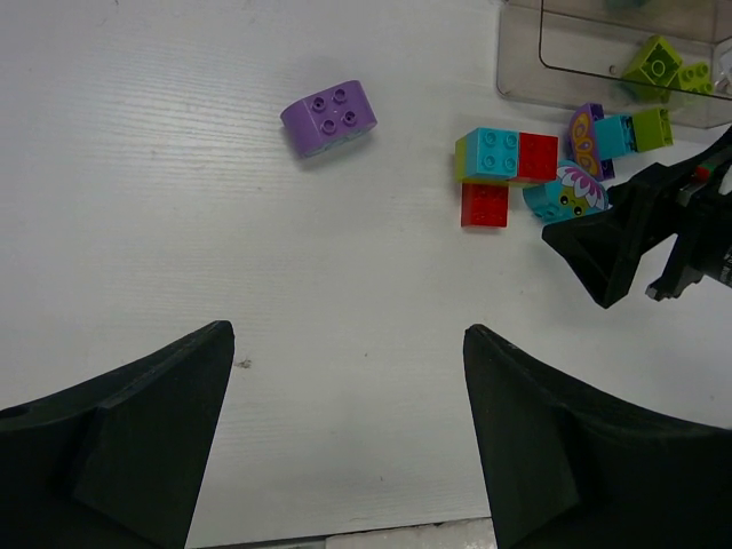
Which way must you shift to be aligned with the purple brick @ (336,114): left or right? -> Left.
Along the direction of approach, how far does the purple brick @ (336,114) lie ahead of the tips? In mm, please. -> 196 mm.
